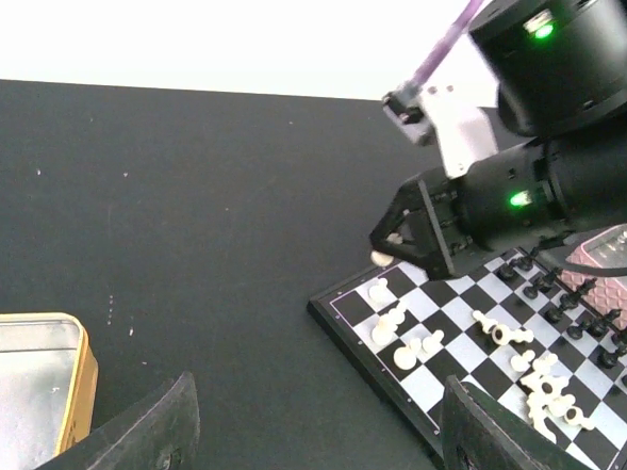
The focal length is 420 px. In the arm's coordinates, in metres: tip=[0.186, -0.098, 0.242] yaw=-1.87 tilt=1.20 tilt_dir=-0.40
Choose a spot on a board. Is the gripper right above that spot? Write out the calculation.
Board: at (443, 304)
Where the gripper would land: below the image
Error right in the image ≈ 0.178 m
Error up in the image ≈ 0.212 m
Image right, in the arm's axes = (cos(yaw), sin(yaw)) = (cos(-1.87), sin(-1.87)) = (-0.295, -0.956)
Image up, in the arm's axes = (-sin(yaw), cos(yaw)) = (0.956, -0.295)
Move = error right · image right + error up · image up = 0.178 · (-0.295, -0.956) + 0.212 · (0.956, -0.295) = (0.150, -0.233) m
Target = tip + move = (0.186, -0.098) + (0.150, -0.233) = (0.336, -0.331) m
Distance to move = √(0.150² + (-0.233)²) = 0.277 m
Lined up (within 0.02 m)? 0.277 ≥ 0.02, so no
